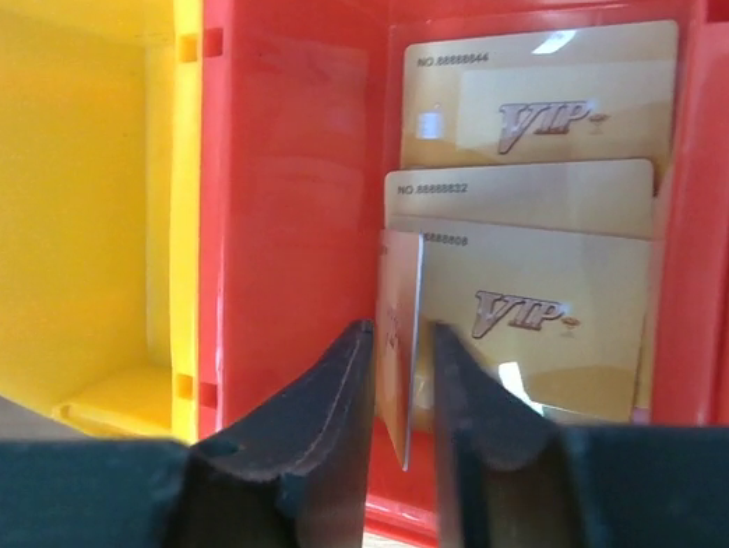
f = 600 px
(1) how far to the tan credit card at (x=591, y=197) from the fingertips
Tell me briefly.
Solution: Looks like 8.0 centimeters.
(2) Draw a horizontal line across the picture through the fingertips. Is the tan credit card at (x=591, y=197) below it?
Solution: No.
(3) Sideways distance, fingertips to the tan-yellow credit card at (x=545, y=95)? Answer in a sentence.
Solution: It comes to 5.0 centimeters right.
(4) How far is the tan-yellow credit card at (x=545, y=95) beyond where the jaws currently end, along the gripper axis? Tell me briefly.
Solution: Looks like 7.8 centimeters.
